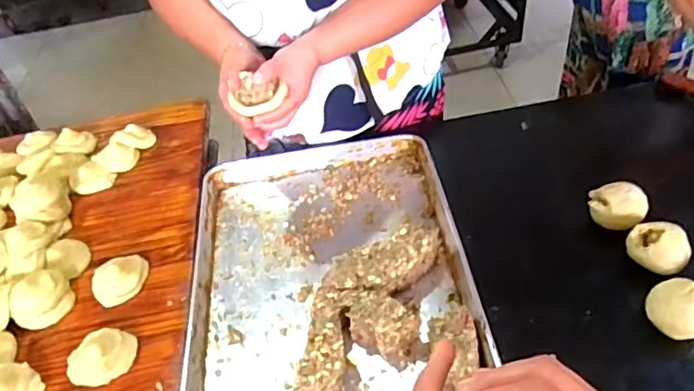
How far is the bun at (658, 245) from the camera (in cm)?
75.6
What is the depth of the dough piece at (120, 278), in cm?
83.9
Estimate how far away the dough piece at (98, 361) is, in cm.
74.0
